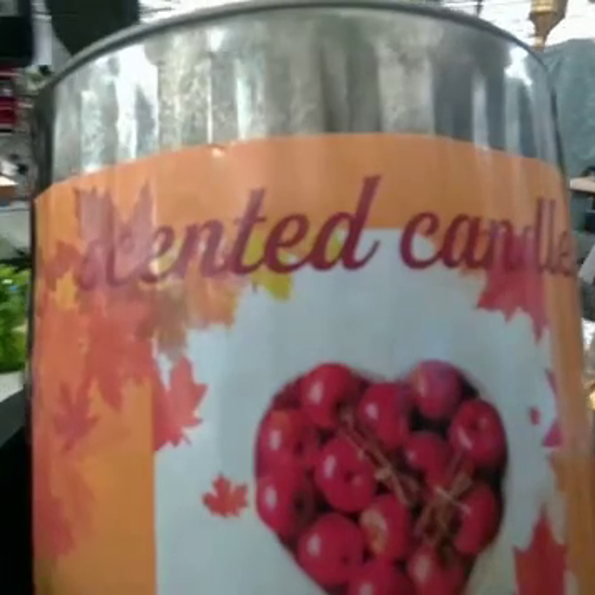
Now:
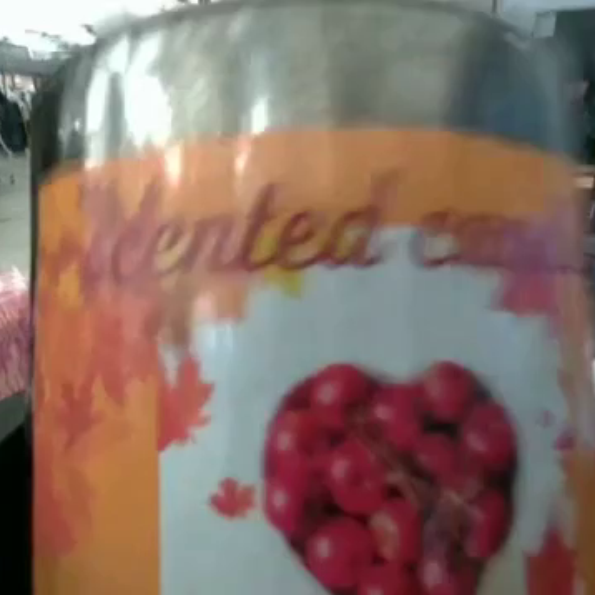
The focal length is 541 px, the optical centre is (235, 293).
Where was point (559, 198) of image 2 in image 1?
moved
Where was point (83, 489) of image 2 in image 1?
moved
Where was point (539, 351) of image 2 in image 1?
moved
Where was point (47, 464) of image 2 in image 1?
on the gripper
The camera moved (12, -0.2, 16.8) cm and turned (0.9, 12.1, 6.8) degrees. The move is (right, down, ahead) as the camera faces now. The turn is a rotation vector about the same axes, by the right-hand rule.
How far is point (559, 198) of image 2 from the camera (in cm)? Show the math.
Same point in image 1: it moved, so can't triangulate
Depth ≈ 7.0 cm
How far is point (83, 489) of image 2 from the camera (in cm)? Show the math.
Same point in image 1: it moved, so can't triangulate
Depth ≈ 6.5 cm
